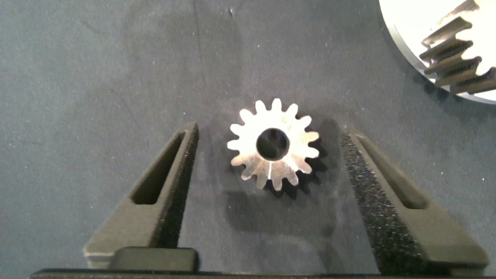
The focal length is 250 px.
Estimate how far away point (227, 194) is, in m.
0.142
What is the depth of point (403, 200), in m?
0.085
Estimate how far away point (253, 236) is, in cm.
14.2
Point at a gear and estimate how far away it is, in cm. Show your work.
Position in the image: (273, 167)
Edge pixels: (238, 137), (318, 152)
Size in the image = √((318 − 238)² + (152 − 137)²) = 81 px
True size ≈ 3.7 cm
Distance = focal length × true size ÷ size in the image = 250 × 3.7 ÷ 81 = 11.4 cm
